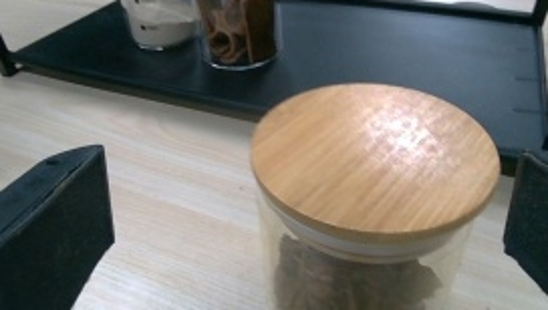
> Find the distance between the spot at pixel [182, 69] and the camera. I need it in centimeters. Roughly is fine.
33 centimeters
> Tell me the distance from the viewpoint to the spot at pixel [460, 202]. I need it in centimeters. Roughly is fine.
11 centimeters
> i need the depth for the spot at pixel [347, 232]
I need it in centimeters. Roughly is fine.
10 centimeters
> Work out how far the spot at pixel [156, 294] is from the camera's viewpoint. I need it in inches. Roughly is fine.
7 inches
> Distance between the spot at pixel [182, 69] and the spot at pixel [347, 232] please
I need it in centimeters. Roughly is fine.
25 centimeters
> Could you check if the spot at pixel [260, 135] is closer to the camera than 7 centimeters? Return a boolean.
false
